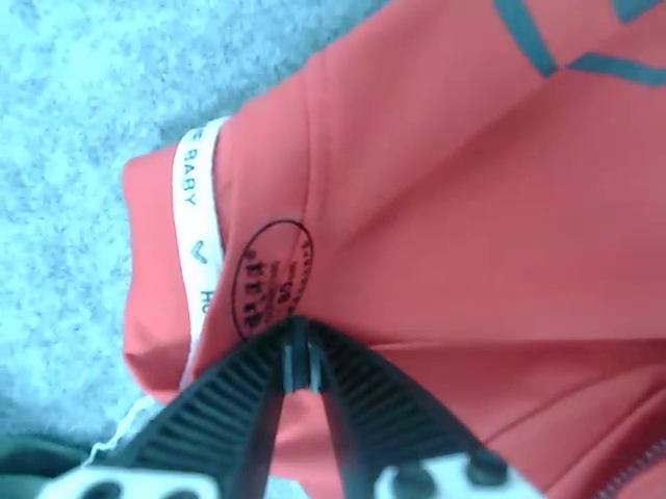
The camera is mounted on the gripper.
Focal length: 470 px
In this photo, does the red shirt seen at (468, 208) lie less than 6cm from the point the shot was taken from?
no

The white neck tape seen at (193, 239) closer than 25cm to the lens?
yes

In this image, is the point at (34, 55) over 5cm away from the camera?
yes

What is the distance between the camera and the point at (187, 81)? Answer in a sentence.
The depth is 11.9cm.

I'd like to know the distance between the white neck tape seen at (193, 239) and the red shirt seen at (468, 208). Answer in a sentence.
I'd say 7.0cm.

